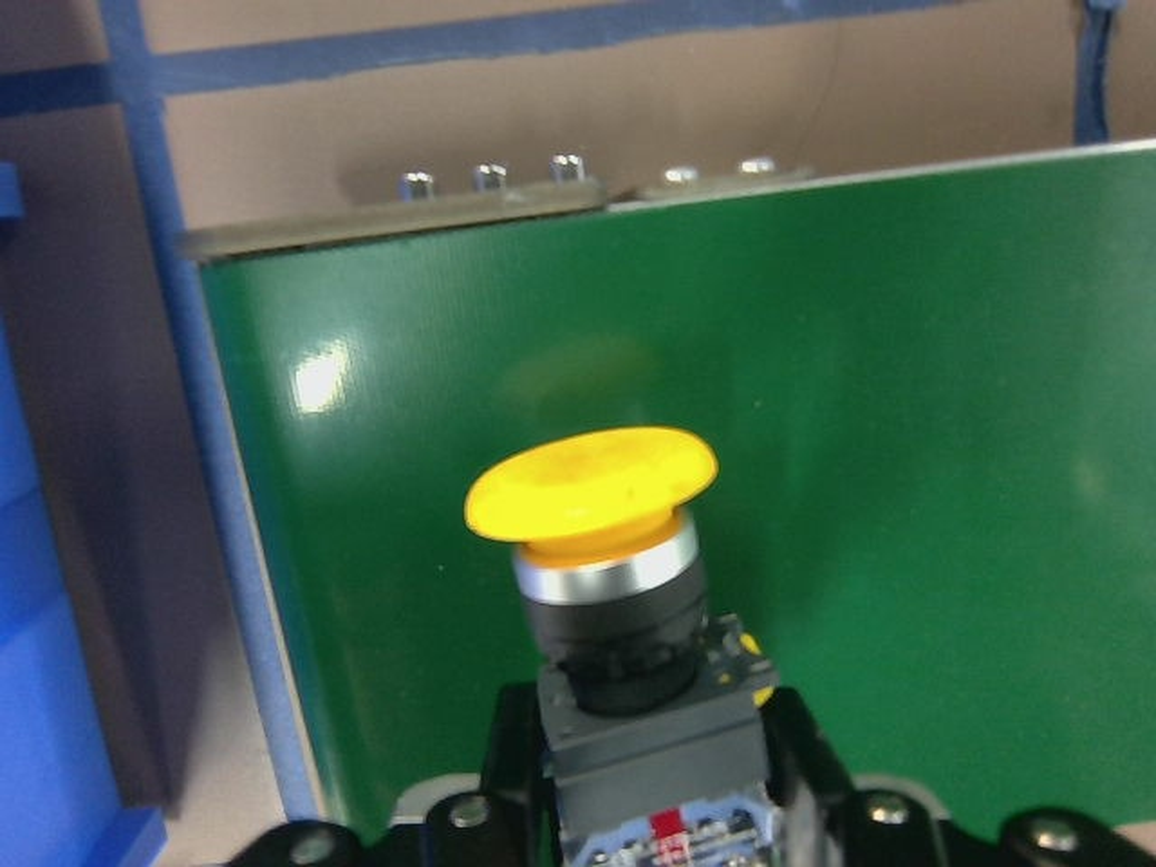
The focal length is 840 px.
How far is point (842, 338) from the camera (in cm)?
16.4
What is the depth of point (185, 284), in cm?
22.4
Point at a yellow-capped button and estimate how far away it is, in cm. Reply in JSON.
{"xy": [587, 497], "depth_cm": 13.3}
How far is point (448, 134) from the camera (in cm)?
21.6
